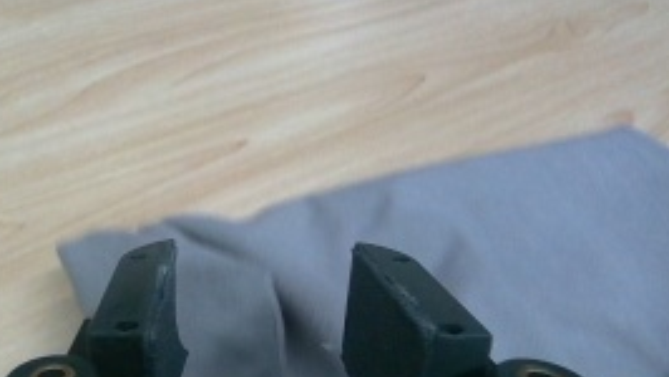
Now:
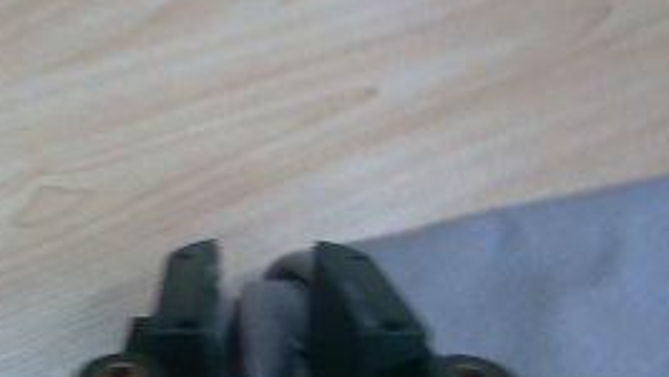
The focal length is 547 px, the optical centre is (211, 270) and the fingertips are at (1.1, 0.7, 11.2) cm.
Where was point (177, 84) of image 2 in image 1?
[93, 144]
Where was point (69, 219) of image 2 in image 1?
[6, 245]
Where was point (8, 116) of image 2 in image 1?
out of view
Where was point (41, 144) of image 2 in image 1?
out of view
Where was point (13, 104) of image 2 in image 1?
out of view
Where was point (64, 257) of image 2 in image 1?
[3, 272]
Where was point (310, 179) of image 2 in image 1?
[194, 207]
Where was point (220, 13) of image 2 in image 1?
[127, 93]
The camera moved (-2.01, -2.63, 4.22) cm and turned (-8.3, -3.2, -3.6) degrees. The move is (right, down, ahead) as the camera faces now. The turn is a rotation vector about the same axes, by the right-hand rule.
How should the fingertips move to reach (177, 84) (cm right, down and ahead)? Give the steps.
In image 1: (93, 144)
Lens distortion: small
With the camera's turn undone = (93, 144) rotated by (8.3, 3.2, 3.6) degrees = (131, 52)
Disparity in x = 131 - 177 = -46 px
Pixels from centre = 131 - 211 = -80 px
Depth = (focal length * move right - pixels from centre * move ahead) / disparity = (547 * (-2.01) - (-80) * 4.22) / (-46) = (-1099.47 - (-337.6)) / (-46) = -761.87 / (-46) = 16.6 cm
Right of the camera = (x - centre x) * depth / focal length = (177 - 211) * 16.6 / 547 = -1.0 cm
Down from the camera = (y - centre y) * depth / focal length = (84 - 270) * 16.6 / 547 = -5.6 cm
Offset = (right, down, depth) - fingertips = (-1.0, -5.6, 16.6) - (1.1, 0.7, 11.2) = (-2.1, -6.3, 5.4) cm
Between the fingers? no
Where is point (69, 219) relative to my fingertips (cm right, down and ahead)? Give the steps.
In image 1: (6, 245)
Lens distortion: small
With the camera's turn undone = (6, 245) rotated by (8.3, 3.2, 3.6) degrees = (41, 154)
Disparity in y = 154 - 219 = -65 px
Pixels from centre = 154 - 270 = -116 px
Depth = (focal length * move down - pixels from centre * move ahead) / disparity = (547 * (-2.63) - (-116) * 4.22) / (-65) = (-1438.61 - (-489.52)) / (-65) = -949.09 / (-65) = 14.6 cm
Right of the camera = (x - centre x) * depth / focal length = (69 - 211) * 14.6 / 547 = -3.8 cm
Down from the camera = (y - centre y) * depth / focal length = (219 - 270) * 14.6 / 547 = -1.4 cm
Offset = (right, down, depth) - fingertips = (-3.8, -1.4, 14.6) - (1.1, 0.7, 11.2) = (-4.9, -2.1, 3.4) cm
Between the fingers? no
